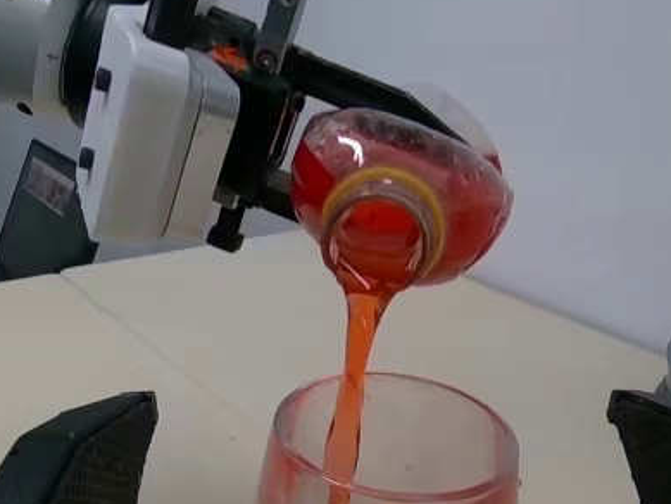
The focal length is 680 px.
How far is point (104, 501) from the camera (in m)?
0.080
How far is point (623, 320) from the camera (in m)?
0.665
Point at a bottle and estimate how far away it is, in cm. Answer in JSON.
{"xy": [401, 204], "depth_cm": 17.5}
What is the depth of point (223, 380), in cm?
53.4
